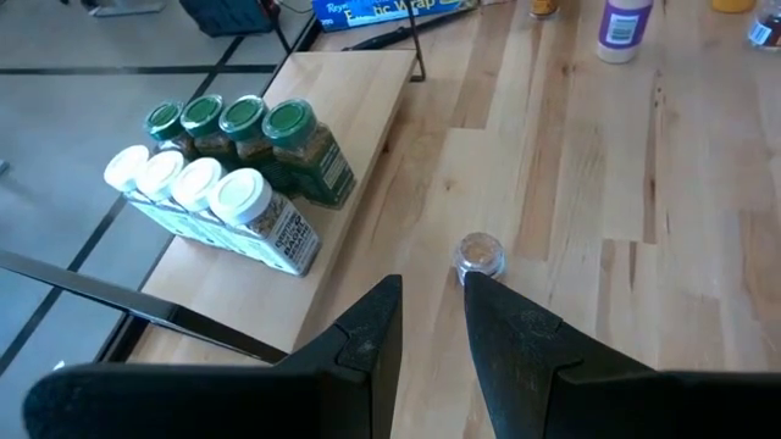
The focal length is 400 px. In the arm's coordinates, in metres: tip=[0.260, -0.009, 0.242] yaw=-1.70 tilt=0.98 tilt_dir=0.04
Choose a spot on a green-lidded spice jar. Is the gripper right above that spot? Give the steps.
Green-lidded spice jar: pixel (245, 111)
Where the gripper would land: (482, 425)
Gap right in the picture ≈ -0.165 m
Gap up in the picture ≈ 0.228 m
Picture right, in the arm's axes = (cos(yaw), sin(yaw)) = (cos(-1.70), sin(-1.70)) = (-0.129, -0.992)
Picture up, in the arm's axes = (-sin(yaw), cos(yaw)) = (0.992, -0.129)
Move = gap right × picture right + gap up × picture up = -0.165 × (-0.129, -0.992) + 0.228 × (0.992, -0.129) = (0.247, 0.134) m
Goal = tip + move = (0.260, -0.009) + (0.247, 0.134) = (0.507, 0.125) m
Length of the move = √(0.247² + 0.134²) = 0.281 m
Lined up (within 0.02 m)? 0.281 ≥ 0.02, so no
